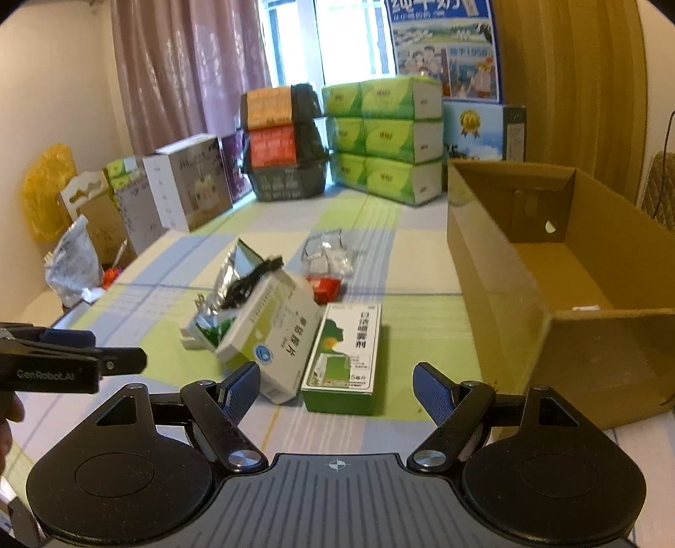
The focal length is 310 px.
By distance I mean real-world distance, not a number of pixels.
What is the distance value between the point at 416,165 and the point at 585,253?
0.330 meters

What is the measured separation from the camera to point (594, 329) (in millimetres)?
121

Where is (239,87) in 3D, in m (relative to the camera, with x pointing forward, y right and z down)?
(1.319, -0.496, -1.041)

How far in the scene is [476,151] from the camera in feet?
1.727

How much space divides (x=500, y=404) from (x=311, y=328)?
0.242 meters

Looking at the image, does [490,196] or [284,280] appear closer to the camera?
[284,280]

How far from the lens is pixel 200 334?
253 millimetres

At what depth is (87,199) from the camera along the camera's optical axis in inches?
45.00

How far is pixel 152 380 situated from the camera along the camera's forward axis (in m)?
0.292

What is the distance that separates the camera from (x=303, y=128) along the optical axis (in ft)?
1.952

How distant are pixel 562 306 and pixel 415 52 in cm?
55.0

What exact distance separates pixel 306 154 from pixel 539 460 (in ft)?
2.189

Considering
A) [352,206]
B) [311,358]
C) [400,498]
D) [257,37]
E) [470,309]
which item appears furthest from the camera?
[257,37]

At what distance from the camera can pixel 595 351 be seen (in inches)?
5.05

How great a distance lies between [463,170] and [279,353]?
334 millimetres

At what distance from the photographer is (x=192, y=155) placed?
1.828 feet

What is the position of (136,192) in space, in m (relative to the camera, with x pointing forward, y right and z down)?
(1.096, -0.842, -0.421)

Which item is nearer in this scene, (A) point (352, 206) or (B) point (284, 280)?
(B) point (284, 280)

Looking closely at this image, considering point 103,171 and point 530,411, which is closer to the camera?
point 530,411

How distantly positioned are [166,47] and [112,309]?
166.7 cm

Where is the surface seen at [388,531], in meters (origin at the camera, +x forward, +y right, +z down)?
(0.039, 0.008, 0.038)

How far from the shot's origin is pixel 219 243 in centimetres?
55.2

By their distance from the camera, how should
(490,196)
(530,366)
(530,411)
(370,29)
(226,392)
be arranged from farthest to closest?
(370,29)
(490,196)
(530,366)
(226,392)
(530,411)
